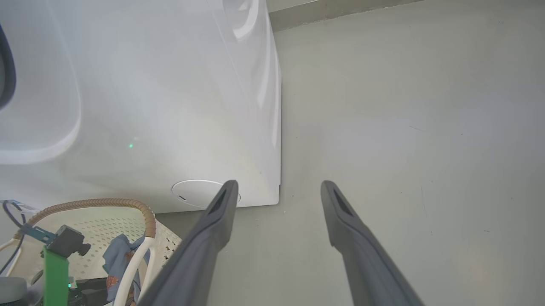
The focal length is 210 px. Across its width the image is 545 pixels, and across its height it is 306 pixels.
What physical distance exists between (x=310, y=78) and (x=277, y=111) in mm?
208

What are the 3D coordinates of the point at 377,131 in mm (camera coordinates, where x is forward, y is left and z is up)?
(428, -215, 45)

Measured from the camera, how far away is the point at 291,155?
0.439 meters

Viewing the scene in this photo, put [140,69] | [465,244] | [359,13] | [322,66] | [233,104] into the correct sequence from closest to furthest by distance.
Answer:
[140,69] → [233,104] → [465,244] → [322,66] → [359,13]

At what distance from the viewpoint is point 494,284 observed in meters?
0.233

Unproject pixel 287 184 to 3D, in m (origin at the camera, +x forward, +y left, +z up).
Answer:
(0.396, -0.027, -0.060)

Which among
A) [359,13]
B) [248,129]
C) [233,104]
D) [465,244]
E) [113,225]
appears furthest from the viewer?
[359,13]

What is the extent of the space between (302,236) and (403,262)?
13.8cm

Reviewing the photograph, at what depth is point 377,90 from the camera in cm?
49.7

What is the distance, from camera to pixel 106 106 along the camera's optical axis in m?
0.178

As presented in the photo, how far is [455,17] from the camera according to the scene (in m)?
0.594

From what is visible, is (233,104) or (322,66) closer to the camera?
(233,104)

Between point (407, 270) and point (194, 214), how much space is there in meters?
0.343

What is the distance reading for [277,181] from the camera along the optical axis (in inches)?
13.26

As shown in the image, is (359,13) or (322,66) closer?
(322,66)

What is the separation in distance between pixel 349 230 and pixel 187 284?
53 millimetres

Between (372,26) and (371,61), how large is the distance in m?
0.189

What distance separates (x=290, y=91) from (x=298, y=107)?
72 millimetres

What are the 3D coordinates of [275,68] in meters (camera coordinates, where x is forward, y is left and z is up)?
(0.501, -0.007, 0.204)

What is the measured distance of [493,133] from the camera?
35.8cm

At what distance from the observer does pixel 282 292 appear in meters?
0.289

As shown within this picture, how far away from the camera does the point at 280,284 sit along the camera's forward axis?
0.967ft
